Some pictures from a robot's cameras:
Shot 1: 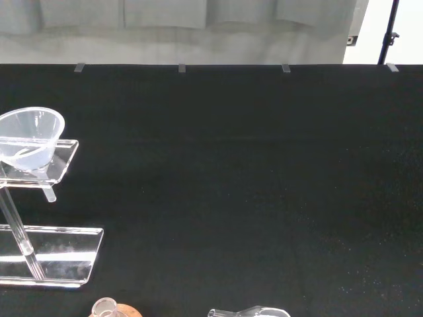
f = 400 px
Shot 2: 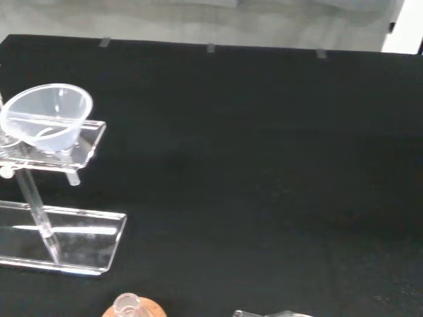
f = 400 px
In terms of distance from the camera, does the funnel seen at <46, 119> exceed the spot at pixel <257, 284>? No
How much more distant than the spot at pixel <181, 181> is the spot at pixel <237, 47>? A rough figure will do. 34 cm
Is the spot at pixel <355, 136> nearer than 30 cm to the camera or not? No
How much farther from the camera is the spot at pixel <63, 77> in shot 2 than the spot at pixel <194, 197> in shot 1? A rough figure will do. 18 cm
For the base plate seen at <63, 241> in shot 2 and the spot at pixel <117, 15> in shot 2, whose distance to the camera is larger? The spot at pixel <117, 15> in shot 2
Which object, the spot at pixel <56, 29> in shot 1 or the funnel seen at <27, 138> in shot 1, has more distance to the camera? The spot at pixel <56, 29> in shot 1
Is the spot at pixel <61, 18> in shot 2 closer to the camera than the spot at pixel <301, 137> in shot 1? No
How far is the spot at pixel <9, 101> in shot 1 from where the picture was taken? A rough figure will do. 90 cm
